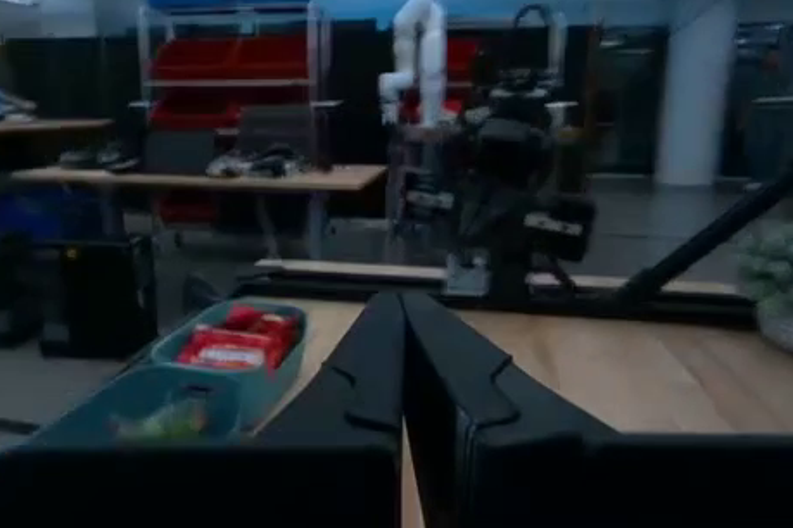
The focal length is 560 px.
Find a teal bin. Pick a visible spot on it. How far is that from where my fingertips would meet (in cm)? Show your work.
Where the fingertips would meet: at (392, 321), depth ≈ 11.0 cm
Teal bin: at (261, 383), depth ≈ 45.8 cm
Forward = object depth - fingertip depth = 45.8 - 11.0 = 34.8 cm
Right of the fingertips ≈ -7.5 cm
Down from the fingertips ≈ 11.3 cm
Straight-line distance = √(forward² + right² + down²) = √(34.8² + (-7.5)² + 11.3²) = 37.3 cm
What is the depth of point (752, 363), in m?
0.574
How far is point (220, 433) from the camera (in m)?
0.406
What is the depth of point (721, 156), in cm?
454.6
